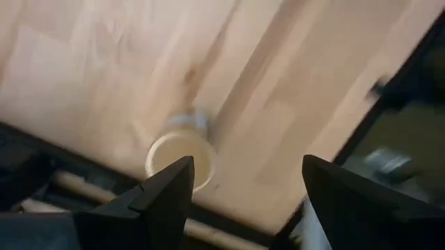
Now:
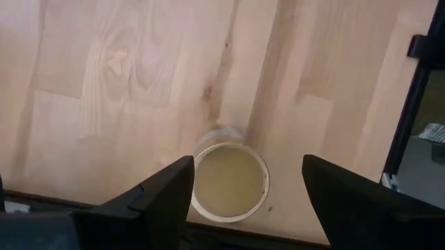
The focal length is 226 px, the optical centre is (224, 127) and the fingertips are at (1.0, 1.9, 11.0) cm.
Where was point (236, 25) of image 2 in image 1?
[233, 20]
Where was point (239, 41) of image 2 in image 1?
[231, 36]
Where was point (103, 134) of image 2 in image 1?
[83, 85]
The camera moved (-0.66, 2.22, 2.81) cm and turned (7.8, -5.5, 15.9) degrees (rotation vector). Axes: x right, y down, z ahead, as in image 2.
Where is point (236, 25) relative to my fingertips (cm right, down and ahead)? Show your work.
Match in image 1: (233, 20)
Lens distortion: small
With the camera's turn undone = (233, 20) rotated by (-7.8, 5.5, -15.9) degrees = (229, 54)
Shift in y = 54 − 25 = 29 px
Pixels from centre = 54 − 127 = -73 px
Depth = (focal length × move down − pixels from centre × move ahead) ÷ shift = (226 × 2.22 − (-73) × 2.81) ÷ 29 = (501.72 − (-205.13)) ÷ 29 = 706.85 ÷ 29 = 24.4 cm
Right of the camera = (x − centre x) × depth ÷ focal length = (236 − 224) × 24.4 ÷ 226 = 1.3 cm
Down from the camera = (y − centre y) × depth ÷ focal length = (25 − 127) × 24.4 ÷ 226 = -11.0 cm
Offset = (right, down, depth) − fingertips = (1.3, -11.0, 24.4) − (1.0, 1.9, 11.0) = (0.3, -12.9, 13.4) cm
Between the fingers? no
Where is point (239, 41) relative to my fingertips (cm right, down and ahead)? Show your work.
Match in image 1: (231, 36)
Lens distortion: small
With the camera's turn undone = (231, 36) rotated by (-7.8, 5.5, -15.9) degrees = (232, 68)
Shift in y = 68 − 41 = 27 px
Pixels from centre = 68 − 127 = -59 px
Depth = (focal length × move down − pixels from centre × move ahead) ÷ shift = (226 × 2.22 − (-59) × 2.81) ÷ 27 = (501.72 − (-165.79)) ÷ 27 = 667.51 ÷ 27 = 24.7 cm
Right of the camera = (x − centre x) × depth ÷ focal length = (239 − 224) × 24.7 ÷ 226 = 1.6 cm
Down from the camera = (y − centre y) × depth ÷ focal length = (41 − 127) × 24.7 ÷ 226 = -9.4 cm
Offset = (right, down, depth) − fingertips = (1.6, -9.4, 24.7) − (1.0, 1.9, 11.0) = (0.6, -11.3, 13.7) cm
Between the fingers? no
